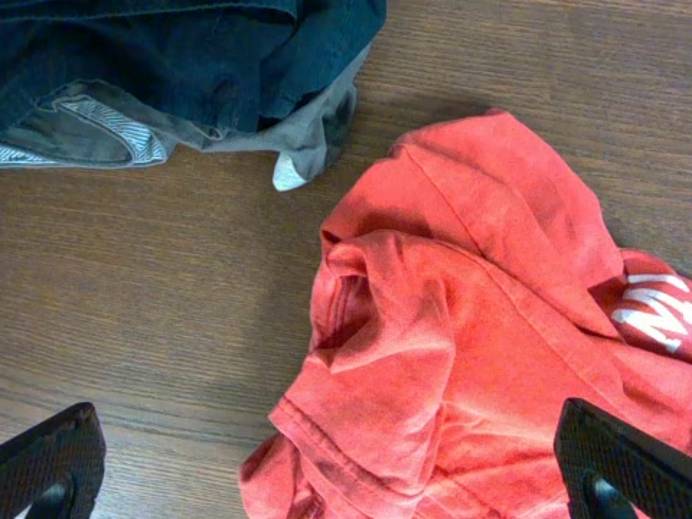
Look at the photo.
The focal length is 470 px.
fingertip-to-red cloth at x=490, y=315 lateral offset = 0.075 m to the right
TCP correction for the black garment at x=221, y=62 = 0.042 m to the left, 0.062 m up
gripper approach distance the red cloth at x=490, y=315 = 0.116 m
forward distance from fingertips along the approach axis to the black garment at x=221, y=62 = 0.124 m
